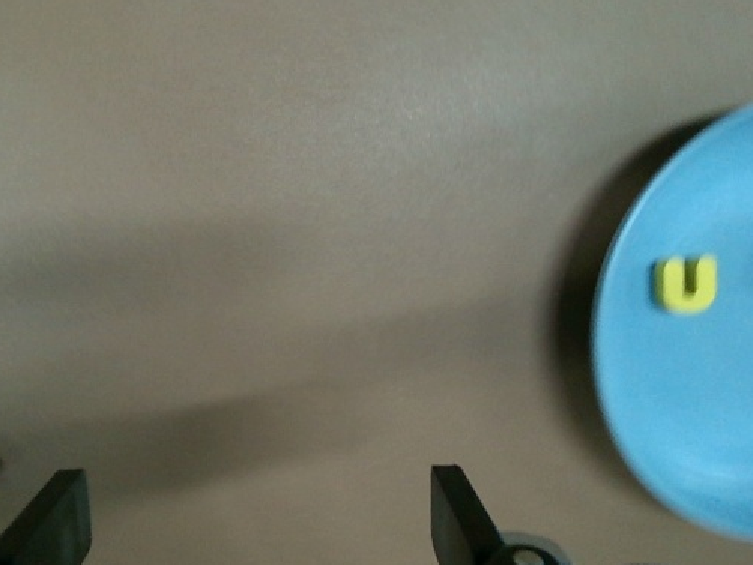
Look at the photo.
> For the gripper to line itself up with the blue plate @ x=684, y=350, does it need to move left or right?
right
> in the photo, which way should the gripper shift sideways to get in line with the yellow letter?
right
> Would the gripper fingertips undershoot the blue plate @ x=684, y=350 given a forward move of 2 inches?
yes
